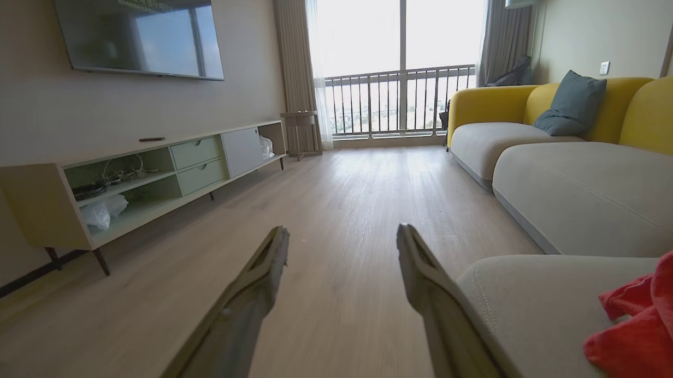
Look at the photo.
long low TV cabinet pixel = 134,185
pixel of the grey seat = 532,310
which farther the spot at pixel 161,250 vs the yellow-backed grey sofa at 582,173 = spot at pixel 161,250
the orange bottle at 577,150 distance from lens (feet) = not in this picture
sensor-to-spot at pixel 234,149 distance (feet) = 6.3
range to the wall screen at 139,35 (feet) = 5.1
